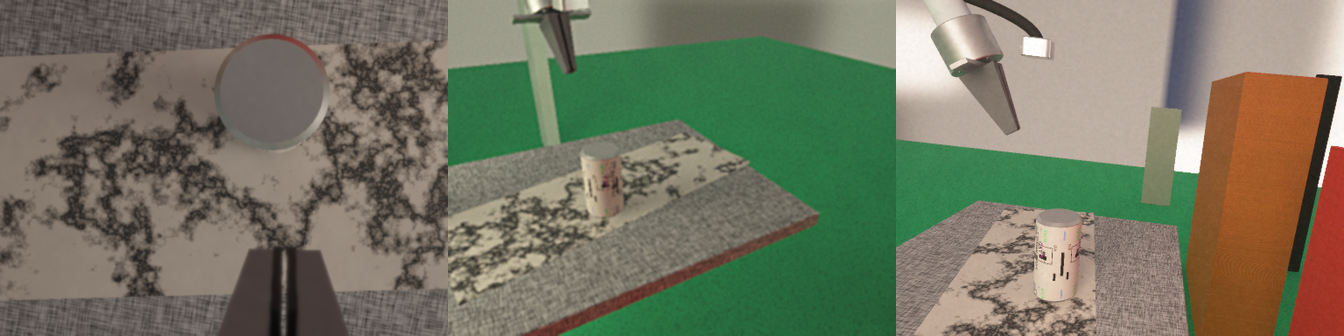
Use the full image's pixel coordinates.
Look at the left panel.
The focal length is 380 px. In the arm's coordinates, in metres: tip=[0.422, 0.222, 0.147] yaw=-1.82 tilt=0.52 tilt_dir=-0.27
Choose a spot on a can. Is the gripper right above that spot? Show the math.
Can: pixel (272, 92)
Spot straight below the gripper: (282, 191)
Gap right in the image ≈ -0.006 m
Gap up in the image ≈ 0.065 m
Image right, in the arm's axes = (cos(yaw), sin(yaw)) = (cos(-1.82), sin(-1.82)) = (-0.247, -0.969)
Image up, in the arm's axes = (-sin(yaw), cos(yaw)) = (0.969, -0.247)
Move = gap right * image right + gap up * image up = -0.006 * (-0.247, -0.969) + 0.065 * (0.969, -0.247) = (0.064, -0.010) m
New position = tip + move = (0.422, 0.222) + (0.064, -0.010) = (0.486, 0.212) m
Length of the move = sqrt(0.064^2 + (-0.010)^2) = 0.065 m
Lined up (within 0.02 m)? 0.065 >= 0.02, so no
